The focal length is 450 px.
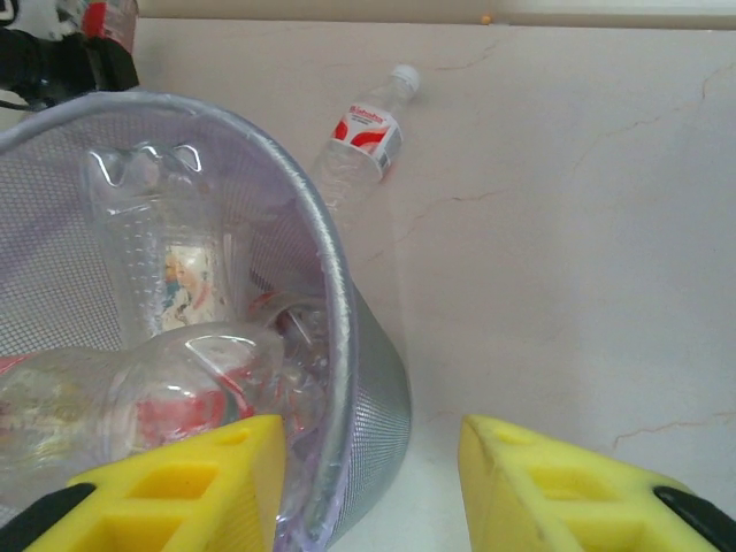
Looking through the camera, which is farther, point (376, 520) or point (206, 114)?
point (376, 520)

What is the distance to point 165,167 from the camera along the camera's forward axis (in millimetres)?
218

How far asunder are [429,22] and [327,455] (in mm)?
568

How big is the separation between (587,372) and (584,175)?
0.618 ft

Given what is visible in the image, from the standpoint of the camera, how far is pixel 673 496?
0.200 ft

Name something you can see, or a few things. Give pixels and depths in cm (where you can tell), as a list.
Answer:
- bin wall (368,380)
- red-and-white label (366,138): 43.9 cm

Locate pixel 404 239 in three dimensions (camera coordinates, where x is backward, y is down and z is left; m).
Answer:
(-0.459, -0.037, -0.039)

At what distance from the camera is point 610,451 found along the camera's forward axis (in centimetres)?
35.3

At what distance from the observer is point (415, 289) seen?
0.44 metres

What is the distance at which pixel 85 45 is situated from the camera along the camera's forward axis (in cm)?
47.9

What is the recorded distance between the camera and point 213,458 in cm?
7.1

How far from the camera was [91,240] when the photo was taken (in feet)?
0.93

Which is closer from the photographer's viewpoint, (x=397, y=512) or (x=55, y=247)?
(x=55, y=247)

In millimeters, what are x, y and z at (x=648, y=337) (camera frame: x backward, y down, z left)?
(-373, 51, -235)

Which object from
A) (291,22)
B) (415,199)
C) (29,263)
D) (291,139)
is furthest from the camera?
(291,22)

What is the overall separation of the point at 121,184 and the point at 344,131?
263mm

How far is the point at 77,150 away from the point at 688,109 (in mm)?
509

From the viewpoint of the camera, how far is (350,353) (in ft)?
0.49
